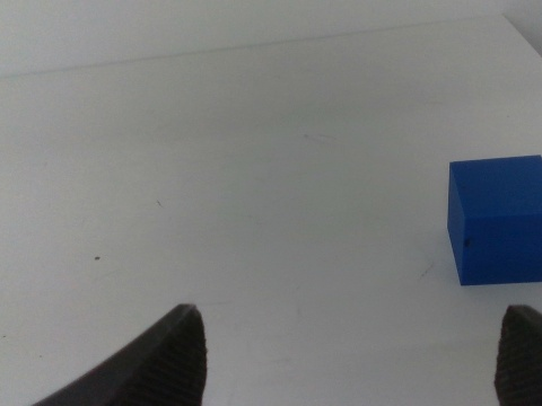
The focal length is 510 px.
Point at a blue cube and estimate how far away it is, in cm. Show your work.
Pixel: (507, 204)
Edges: (505, 158), (511, 282)
Size in the image = √((511 − 505)² + (282 − 158)²) = 124 px
Actual size ≈ 6.9 cm
Depth = focal length × actual size ÷ size in the image = 510 × 6.9 ÷ 124 = 28.4 cm
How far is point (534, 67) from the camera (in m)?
0.49
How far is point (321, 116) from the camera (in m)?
0.46
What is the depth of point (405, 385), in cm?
24.6
